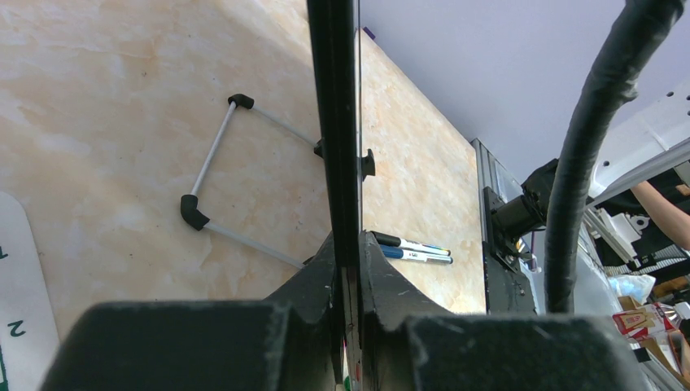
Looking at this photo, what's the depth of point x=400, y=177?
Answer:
19.0 in.
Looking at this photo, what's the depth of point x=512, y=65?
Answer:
30.1 in.
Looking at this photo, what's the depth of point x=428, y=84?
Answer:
32.7 in.
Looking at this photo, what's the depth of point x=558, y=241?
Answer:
3.8 in.
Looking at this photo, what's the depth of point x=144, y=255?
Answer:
8.0 in.
